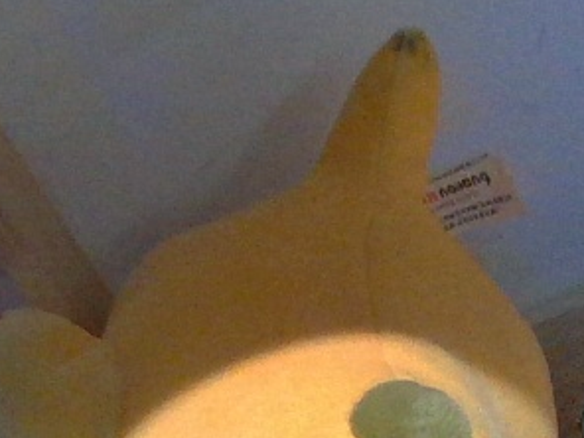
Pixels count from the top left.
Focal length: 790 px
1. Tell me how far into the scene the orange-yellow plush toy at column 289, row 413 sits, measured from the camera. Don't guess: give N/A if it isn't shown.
approximately 13.2 centimetres
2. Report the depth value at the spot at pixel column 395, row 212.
approximately 18.0 centimetres
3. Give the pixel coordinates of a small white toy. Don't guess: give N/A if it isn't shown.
N/A
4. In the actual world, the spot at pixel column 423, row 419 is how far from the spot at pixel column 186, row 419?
approximately 4.4 centimetres
